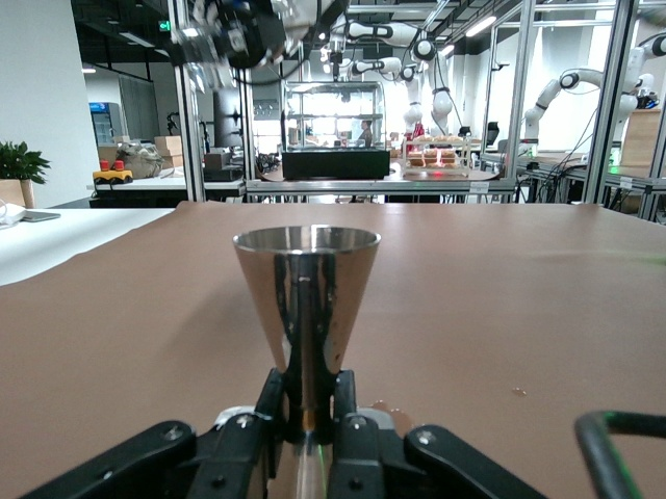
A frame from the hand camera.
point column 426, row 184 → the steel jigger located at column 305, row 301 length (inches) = 68.4
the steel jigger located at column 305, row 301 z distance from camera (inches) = 4.5
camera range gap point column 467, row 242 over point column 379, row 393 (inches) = 17.5
